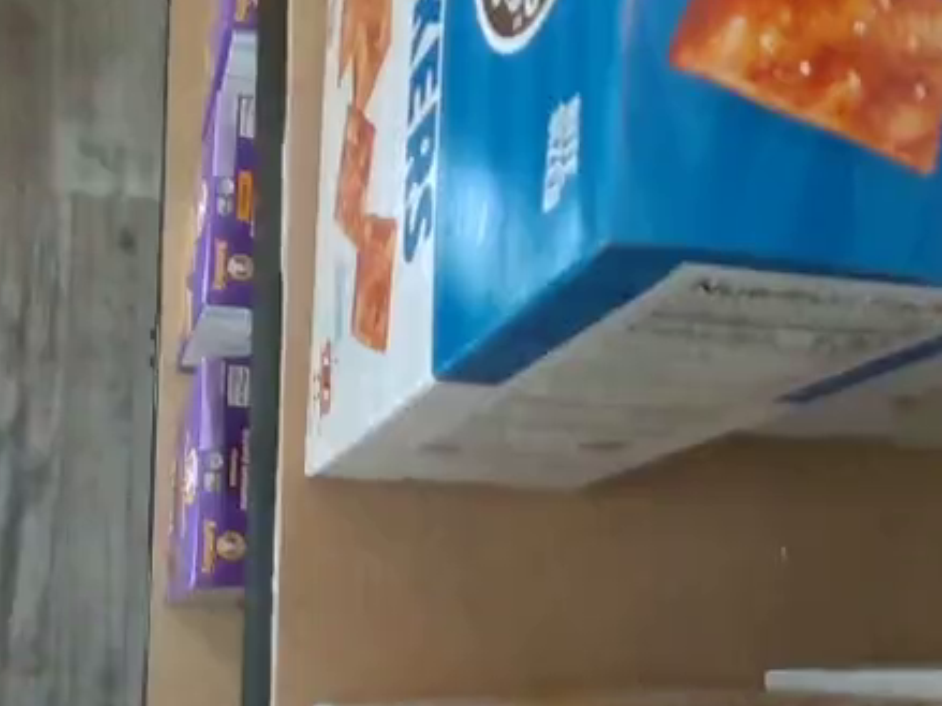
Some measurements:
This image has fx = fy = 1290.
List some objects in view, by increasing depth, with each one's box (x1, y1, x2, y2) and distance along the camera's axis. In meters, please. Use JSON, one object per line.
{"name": "purple box", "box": [167, 361, 249, 601], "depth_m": 0.761}
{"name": "blue cracker box", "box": [180, 45, 257, 369], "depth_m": 0.791}

